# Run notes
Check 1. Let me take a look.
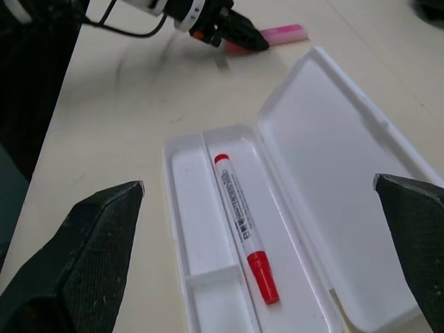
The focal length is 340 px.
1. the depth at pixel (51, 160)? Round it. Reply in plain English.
The range from the camera to pixel (51, 160) is 12 inches.
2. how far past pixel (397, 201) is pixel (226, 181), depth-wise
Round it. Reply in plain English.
The depth gap between pixel (397, 201) and the farther pixel (226, 181) is 7 inches.
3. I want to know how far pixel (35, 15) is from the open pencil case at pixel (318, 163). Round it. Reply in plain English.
The estimated distance from the open pencil case at pixel (318, 163) to pixel (35, 15) is 11 inches.
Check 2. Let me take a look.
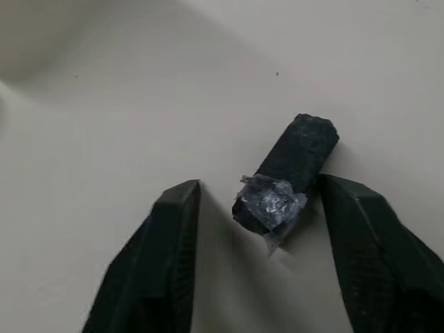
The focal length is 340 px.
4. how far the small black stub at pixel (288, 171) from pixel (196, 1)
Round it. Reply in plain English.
Straight-line distance, the small black stub at pixel (288, 171) to pixel (196, 1): 3 inches.
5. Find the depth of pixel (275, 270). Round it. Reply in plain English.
Pixel (275, 270) sits 4 inches from the camera.
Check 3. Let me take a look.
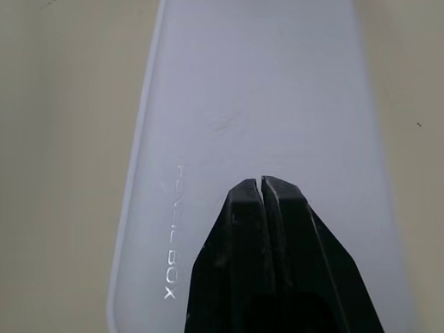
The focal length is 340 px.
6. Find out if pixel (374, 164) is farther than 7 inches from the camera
No
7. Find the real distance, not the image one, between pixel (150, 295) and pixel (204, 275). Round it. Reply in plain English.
The straight-line distance between pixel (150, 295) and pixel (204, 275) is 2 inches.
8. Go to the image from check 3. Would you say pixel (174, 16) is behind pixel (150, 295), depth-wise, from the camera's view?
Yes
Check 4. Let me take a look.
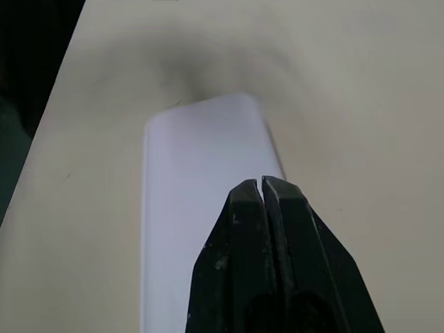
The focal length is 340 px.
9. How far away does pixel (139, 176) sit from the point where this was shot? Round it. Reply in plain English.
Pixel (139, 176) is at a depth of 10 inches.
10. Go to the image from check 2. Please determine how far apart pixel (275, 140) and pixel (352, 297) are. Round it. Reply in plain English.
The actual distance between pixel (275, 140) and pixel (352, 297) is close to 2 inches.
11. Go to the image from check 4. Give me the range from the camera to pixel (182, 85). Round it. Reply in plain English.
In camera coordinates, pixel (182, 85) has a depth of 12 inches.
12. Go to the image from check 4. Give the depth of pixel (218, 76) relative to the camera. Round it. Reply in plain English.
The range from the camera to pixel (218, 76) is 12 inches.
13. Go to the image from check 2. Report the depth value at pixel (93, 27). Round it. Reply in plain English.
From the lens, pixel (93, 27) is about 5 inches away.
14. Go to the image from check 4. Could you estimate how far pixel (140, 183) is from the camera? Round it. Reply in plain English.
The distance between the lens and pixel (140, 183) is 10 inches.
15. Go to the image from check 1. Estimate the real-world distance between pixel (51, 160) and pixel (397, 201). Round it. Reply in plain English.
Between pixel (51, 160) and pixel (397, 201), the distance is 12 inches.
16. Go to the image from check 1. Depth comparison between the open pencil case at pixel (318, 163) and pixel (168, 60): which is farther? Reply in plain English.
Measured from the camera, the farther of the open pencil case at pixel (318, 163) and pixel (168, 60) is pixel (168, 60).
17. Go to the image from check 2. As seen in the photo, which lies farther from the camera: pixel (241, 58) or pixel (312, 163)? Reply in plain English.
Of the pair pixel (241, 58) and pixel (312, 163), the one farther out is pixel (241, 58).
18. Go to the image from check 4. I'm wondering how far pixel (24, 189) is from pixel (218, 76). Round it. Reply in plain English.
The vector from pixel (218, 76) to pixel (24, 189) has a length of 7 inches.
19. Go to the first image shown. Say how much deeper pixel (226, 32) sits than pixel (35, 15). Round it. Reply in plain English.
Depth-wise, pixel (226, 32) exceeds pixel (35, 15) by 3 inches.
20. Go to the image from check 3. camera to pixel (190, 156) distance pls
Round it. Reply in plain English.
The z-distance from the camera to pixel (190, 156) is 5 inches.
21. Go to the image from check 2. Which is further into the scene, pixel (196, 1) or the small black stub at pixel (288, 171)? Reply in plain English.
Of pixel (196, 1) and the small black stub at pixel (288, 171), the one with the larger depth is pixel (196, 1).
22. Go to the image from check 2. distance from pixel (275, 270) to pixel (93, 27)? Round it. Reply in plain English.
The distance separating pixel (275, 270) and pixel (93, 27) is roughly 4 inches.
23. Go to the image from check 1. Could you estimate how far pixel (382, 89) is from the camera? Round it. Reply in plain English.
Pixel (382, 89) is at a depth of 14 inches.
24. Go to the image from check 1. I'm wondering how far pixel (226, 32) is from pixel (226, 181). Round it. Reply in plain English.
Straight-line distance, pixel (226, 181) to pixel (226, 32): 8 inches.
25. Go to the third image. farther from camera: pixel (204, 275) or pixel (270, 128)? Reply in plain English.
In terms of distance to the camera, between pixel (204, 275) and pixel (270, 128) the larger belongs to pixel (270, 128).
